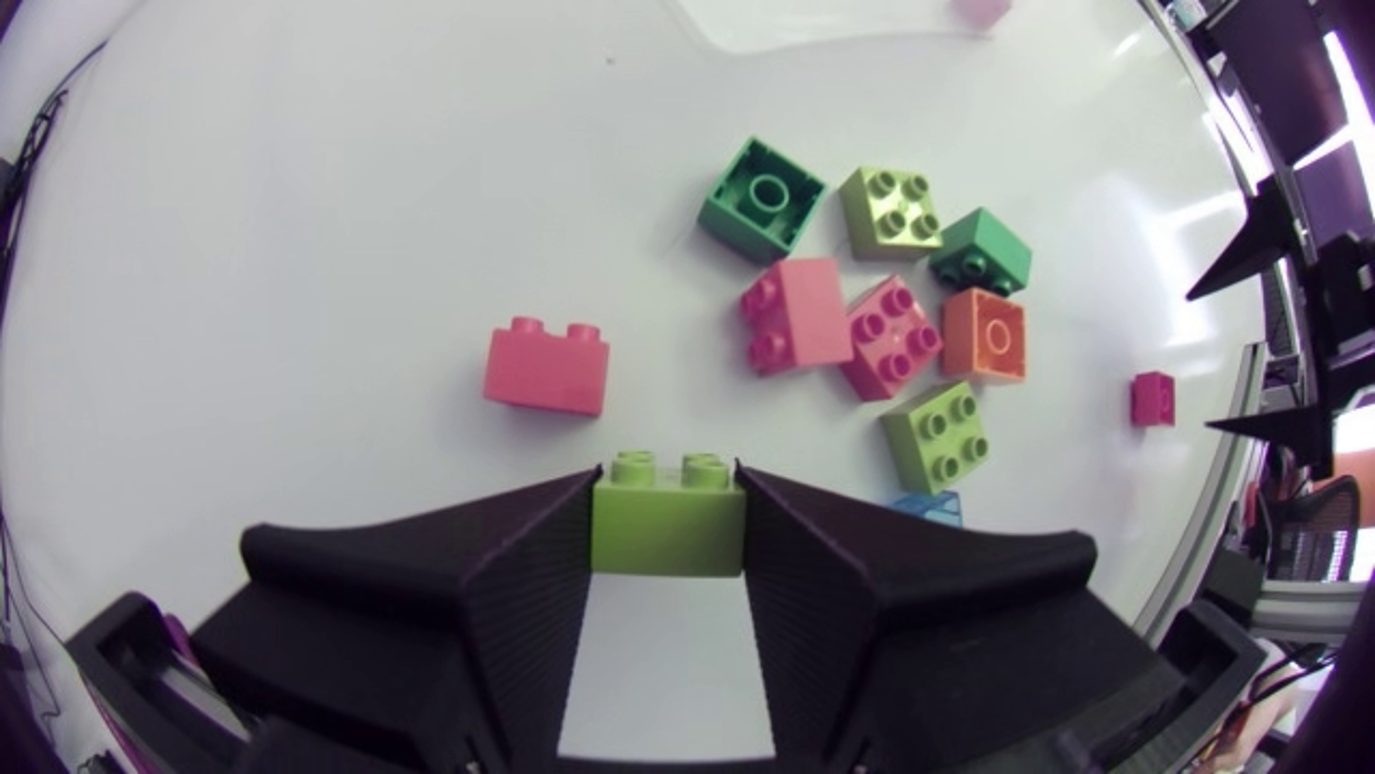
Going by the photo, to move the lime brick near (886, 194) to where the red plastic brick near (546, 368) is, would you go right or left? left
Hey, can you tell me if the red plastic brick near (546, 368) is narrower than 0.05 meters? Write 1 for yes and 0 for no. 1
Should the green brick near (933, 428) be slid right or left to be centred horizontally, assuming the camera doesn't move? left
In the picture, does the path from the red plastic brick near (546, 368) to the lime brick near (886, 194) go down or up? up
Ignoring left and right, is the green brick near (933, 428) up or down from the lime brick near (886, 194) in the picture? down
